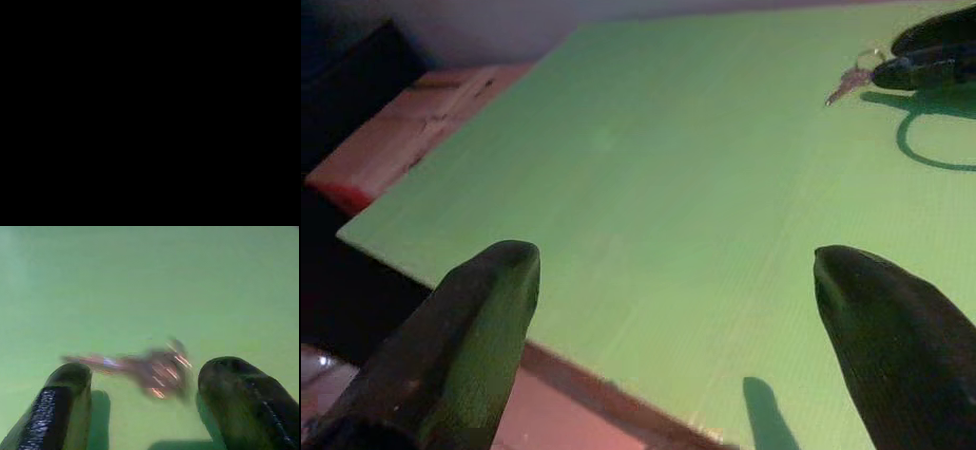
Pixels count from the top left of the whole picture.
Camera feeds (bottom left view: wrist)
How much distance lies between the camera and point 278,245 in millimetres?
237

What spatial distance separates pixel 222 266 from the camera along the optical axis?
20.7cm

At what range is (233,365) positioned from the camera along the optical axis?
0.096 meters

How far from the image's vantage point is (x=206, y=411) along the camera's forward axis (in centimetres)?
12.1

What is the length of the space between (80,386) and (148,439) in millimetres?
41

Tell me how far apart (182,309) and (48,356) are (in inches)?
2.97

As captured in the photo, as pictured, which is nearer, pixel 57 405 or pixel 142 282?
pixel 57 405

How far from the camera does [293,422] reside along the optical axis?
0.219 feet

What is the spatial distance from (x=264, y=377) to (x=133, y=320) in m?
0.087

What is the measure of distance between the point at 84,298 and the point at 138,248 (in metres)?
0.067

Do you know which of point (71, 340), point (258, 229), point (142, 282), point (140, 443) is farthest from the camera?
point (258, 229)

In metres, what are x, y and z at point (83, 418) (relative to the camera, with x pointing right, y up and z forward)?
(-0.020, -0.024, 0.091)

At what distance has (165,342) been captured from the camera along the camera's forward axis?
146 millimetres

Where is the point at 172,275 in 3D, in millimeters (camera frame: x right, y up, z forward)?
(14, 39, 195)

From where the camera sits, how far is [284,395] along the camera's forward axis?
2.94 inches

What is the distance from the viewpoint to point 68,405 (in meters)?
0.070

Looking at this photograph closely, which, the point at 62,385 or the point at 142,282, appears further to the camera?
the point at 142,282

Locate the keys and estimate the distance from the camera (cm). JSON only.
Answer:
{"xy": [139, 367], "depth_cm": 13.4}
